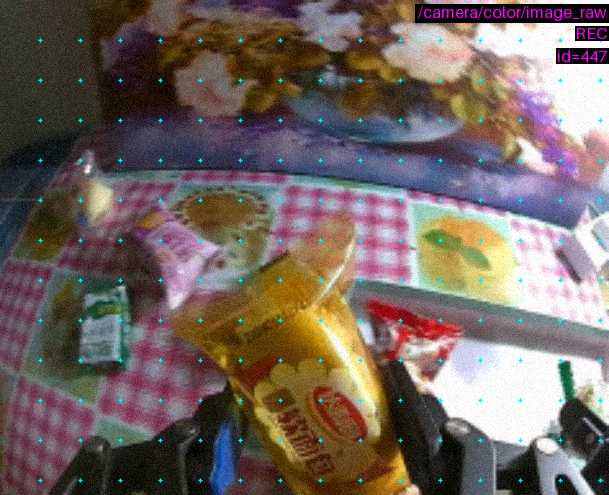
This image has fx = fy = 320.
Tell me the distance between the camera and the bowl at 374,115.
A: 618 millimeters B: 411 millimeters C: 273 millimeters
C
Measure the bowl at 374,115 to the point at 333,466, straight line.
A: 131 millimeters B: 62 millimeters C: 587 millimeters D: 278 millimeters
D
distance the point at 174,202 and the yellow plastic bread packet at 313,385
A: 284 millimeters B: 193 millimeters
A
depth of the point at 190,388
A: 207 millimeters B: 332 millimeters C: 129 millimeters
A
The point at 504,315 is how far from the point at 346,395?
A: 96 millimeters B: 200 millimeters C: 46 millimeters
B
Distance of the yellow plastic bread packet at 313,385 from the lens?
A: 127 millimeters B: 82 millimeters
B
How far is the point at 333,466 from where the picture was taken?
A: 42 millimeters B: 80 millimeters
B
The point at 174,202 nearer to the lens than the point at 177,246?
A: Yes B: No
B
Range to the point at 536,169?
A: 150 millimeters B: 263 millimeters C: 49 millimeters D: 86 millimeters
B
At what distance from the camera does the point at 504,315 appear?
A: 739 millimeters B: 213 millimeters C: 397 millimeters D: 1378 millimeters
B
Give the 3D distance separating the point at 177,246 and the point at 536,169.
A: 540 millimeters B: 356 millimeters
B
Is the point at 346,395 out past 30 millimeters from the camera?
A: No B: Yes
B
